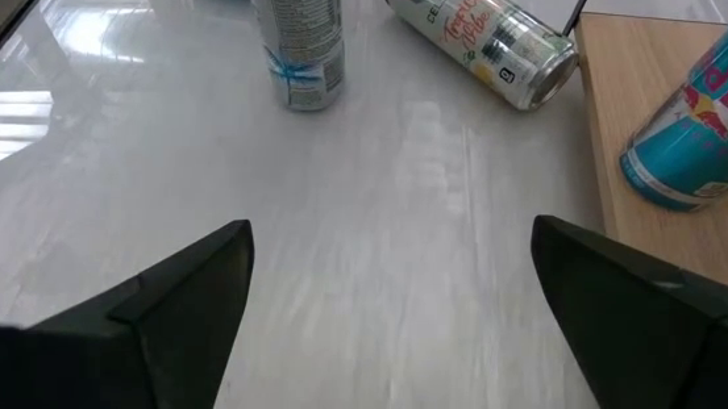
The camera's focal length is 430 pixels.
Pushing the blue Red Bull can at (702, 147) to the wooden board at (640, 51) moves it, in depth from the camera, farther
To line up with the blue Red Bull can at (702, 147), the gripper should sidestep right.
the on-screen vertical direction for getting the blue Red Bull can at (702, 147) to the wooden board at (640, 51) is up
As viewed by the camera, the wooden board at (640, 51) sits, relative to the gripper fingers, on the right.
